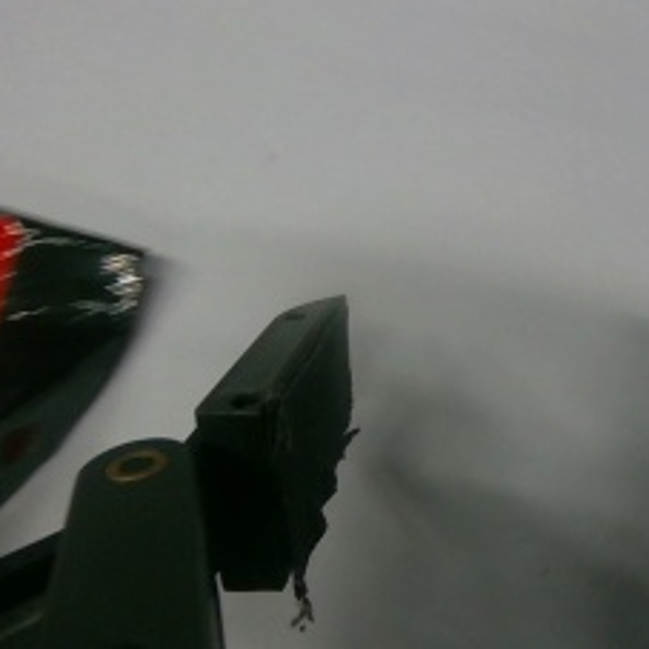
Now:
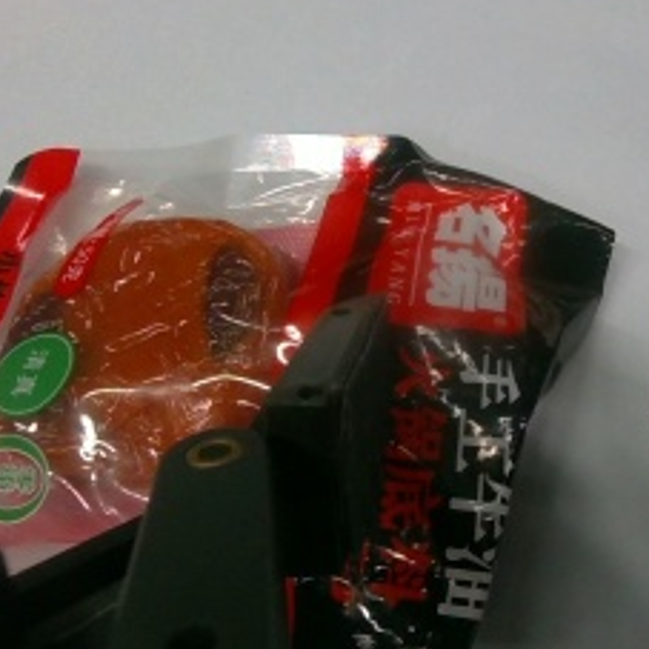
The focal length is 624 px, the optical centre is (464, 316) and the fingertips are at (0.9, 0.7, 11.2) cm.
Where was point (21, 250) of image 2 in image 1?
out of view
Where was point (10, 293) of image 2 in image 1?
out of view
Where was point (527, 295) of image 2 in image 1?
out of view
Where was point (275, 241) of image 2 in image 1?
out of view
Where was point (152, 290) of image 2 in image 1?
out of view
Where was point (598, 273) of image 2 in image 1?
[124, 306]
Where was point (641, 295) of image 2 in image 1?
[189, 323]
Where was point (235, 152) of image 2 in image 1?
out of view
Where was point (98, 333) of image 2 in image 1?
out of view
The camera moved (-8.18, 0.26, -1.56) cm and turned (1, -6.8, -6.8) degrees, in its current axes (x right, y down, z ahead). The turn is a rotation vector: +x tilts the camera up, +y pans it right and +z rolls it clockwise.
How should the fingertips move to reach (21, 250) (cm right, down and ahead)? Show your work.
Same point in image 1: out of view, so can't triangulate
Depth ≈ 14.5 cm
Right of the camera = (x - centre x) · depth / focal length = (21 - 464) · 14.5 / 624 = -10.3 cm
Down from the camera = (y - centre y) · depth / focal length = (250 - 316) · 14.5 / 624 = -1.5 cm
From the fingertips = (right, down, depth) - fingertips = (-10.3, -1.5, 14.5) - (0.9, 0.7, 11.2) = (-11.2, -2.2, 3.3) cm
Would closing now pinch that exact spot? no
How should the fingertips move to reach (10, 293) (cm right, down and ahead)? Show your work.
Same point in image 1: out of view, so can't triangulate
Depth ≈ 13.9 cm
Right of the camera ≈ -10.3 cm
Down from the camera ≈ -0.5 cm
From the fingertips = (right, down, depth) - fingertips = (-10.3, -0.5, 13.9) - (0.9, 0.7, 11.2) = (-11.2, -1.2, 2.7) cm
Would closing now pinch that exact spot? no
